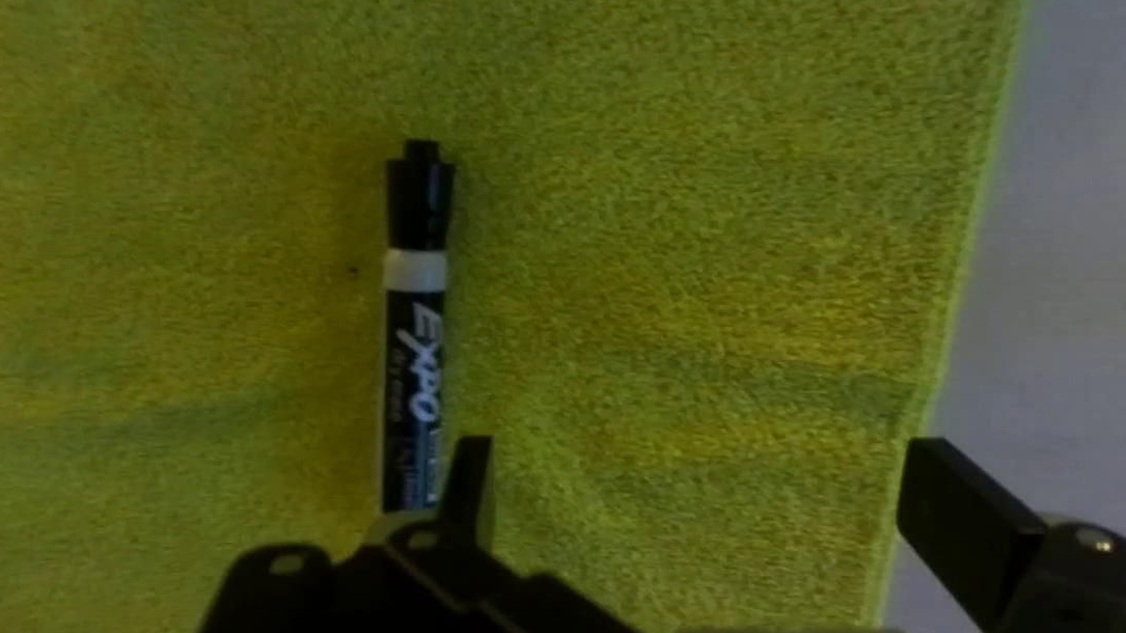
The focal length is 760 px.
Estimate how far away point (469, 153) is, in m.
0.212
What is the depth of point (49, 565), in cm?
27.9
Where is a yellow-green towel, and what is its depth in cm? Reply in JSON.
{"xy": [678, 239], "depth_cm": 20.5}
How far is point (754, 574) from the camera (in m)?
0.225
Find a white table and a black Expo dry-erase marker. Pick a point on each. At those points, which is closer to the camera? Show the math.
White table: pixel (1082, 239), depth ≈ 18.5 cm
Black Expo dry-erase marker: pixel (415, 332), depth ≈ 21.0 cm
Depths: 18.5 < 21.0
Closer: white table
